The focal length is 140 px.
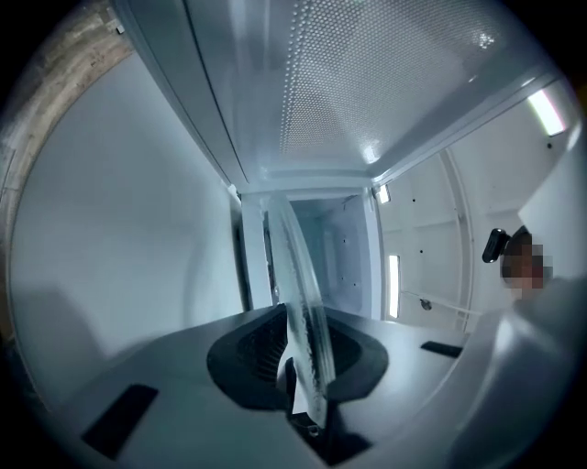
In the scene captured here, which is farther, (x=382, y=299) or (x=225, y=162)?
(x=382, y=299)

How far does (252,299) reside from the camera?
0.19 meters

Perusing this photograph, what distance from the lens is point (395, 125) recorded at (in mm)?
88

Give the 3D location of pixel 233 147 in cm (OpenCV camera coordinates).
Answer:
(-4.9, -7.1, 9.7)

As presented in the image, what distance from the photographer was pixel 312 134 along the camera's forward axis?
104 mm

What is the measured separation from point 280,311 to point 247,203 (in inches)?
6.25

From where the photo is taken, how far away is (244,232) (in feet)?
0.65

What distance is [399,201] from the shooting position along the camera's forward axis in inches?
7.02

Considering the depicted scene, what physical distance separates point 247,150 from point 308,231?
372mm

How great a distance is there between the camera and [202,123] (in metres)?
0.06

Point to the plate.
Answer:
[298,294]

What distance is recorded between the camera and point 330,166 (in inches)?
6.18

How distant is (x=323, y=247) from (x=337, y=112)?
0.40 meters

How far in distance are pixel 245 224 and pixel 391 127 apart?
0.684ft

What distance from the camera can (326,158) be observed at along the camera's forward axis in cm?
14.3

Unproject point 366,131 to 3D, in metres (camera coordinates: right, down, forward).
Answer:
(0.066, -0.094, 0.100)

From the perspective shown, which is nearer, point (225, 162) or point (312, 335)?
point (312, 335)
